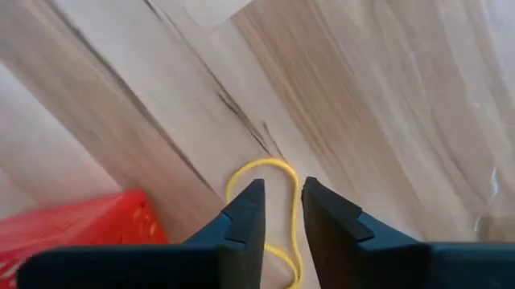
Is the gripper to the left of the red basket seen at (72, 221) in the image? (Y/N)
N
